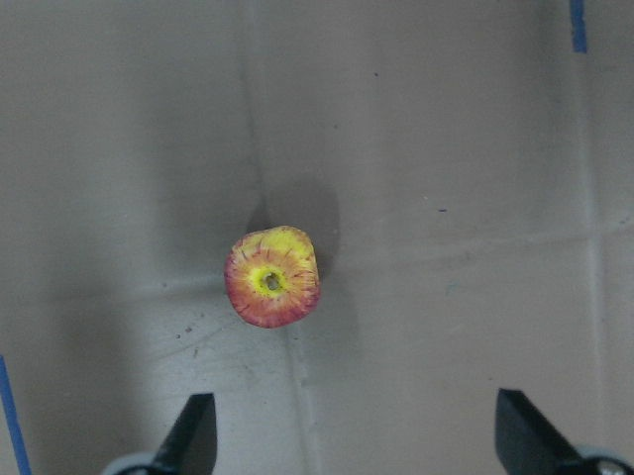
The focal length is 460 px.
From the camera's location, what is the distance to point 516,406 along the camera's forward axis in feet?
0.433

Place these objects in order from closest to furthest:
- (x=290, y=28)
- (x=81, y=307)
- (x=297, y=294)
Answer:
1. (x=297, y=294)
2. (x=290, y=28)
3. (x=81, y=307)

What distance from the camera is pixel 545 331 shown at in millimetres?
359

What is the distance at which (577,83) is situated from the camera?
33.5 cm

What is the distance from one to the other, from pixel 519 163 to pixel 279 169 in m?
0.179

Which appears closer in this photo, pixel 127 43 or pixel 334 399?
pixel 127 43

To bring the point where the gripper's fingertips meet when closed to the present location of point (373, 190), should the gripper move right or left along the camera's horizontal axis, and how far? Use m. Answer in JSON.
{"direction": "right", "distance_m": 0.030}

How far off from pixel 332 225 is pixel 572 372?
224mm

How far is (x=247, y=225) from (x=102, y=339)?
14.7 centimetres

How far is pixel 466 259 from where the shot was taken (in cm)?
35.2

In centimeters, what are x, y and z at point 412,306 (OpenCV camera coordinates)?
(7.3, 5.2, 35.6)

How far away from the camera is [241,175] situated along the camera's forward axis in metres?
0.344

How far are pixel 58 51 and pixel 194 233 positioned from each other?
0.163 meters

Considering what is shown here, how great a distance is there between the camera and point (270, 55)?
0.333 metres

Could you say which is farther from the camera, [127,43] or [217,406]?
[217,406]

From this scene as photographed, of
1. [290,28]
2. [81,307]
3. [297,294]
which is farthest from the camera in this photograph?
[81,307]

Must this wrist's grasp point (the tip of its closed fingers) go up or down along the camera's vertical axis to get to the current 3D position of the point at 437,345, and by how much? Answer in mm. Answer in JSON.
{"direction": "down", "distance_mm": 26}

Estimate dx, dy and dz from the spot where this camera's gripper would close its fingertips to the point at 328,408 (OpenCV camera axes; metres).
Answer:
(-0.004, 0.077, 0.206)

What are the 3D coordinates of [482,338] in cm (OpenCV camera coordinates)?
(12.9, 7.8, 36.0)

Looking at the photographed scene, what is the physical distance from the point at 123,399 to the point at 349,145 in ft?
0.876

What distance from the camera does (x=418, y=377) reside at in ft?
1.194

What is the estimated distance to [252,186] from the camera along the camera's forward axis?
345mm

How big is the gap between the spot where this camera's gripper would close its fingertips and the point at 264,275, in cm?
14.8

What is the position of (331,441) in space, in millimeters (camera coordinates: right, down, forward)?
(11, 163, 370)

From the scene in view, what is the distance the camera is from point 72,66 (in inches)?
13.17

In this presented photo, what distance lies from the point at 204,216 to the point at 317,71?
0.136 meters

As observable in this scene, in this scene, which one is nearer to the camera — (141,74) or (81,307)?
(141,74)
